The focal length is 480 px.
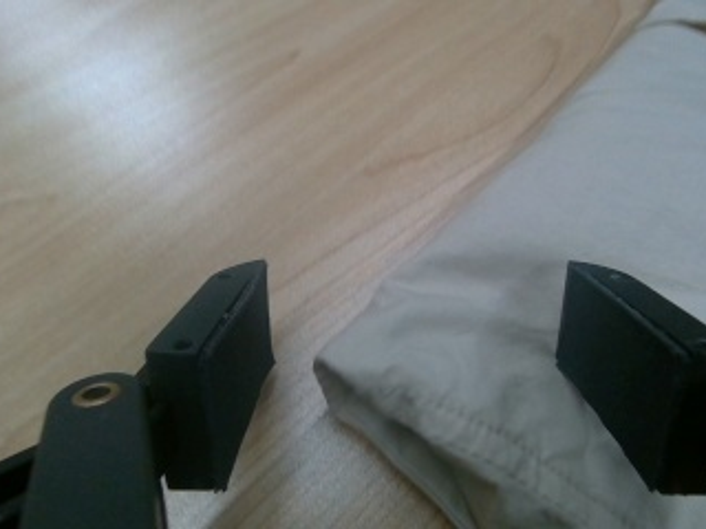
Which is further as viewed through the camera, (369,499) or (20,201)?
(20,201)

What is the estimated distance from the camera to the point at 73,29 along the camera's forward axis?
0.176 meters

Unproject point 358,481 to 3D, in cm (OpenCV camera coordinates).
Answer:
(0.1, 4.3, 9.5)

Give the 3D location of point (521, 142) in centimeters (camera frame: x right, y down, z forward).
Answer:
(5.2, -3.8, 14.5)

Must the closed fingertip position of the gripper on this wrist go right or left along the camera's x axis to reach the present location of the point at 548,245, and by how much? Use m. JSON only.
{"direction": "right", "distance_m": 0.029}

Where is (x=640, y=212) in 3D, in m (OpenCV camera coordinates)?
(0.076, -0.014, 0.122)

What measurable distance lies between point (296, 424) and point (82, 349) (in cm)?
5.2

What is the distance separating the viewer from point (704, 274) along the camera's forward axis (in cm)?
10.4

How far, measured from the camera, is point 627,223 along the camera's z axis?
0.115m

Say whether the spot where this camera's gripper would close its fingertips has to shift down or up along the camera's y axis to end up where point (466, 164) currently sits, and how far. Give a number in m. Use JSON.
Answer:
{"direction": "up", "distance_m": 0.037}

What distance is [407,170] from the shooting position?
13.9 cm

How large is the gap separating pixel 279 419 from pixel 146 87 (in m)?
0.119

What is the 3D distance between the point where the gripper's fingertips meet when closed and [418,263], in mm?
10

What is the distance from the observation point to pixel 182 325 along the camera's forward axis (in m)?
0.073

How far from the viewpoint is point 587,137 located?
0.142m

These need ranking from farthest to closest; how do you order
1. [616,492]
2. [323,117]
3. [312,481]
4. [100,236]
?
[323,117] → [100,236] → [312,481] → [616,492]

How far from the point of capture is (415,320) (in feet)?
0.300

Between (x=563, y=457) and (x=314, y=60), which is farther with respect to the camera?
(x=314, y=60)

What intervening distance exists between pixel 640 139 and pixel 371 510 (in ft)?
0.424

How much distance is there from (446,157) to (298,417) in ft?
0.279

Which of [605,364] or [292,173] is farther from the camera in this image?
[292,173]

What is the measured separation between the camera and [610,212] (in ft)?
0.386

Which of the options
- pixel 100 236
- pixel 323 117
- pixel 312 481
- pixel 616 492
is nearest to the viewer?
pixel 616 492

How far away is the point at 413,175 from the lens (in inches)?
5.43

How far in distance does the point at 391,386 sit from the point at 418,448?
11 mm

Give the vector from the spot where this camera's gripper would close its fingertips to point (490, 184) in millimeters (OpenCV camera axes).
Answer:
(25, -30, 21)

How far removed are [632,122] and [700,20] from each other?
6.6 cm
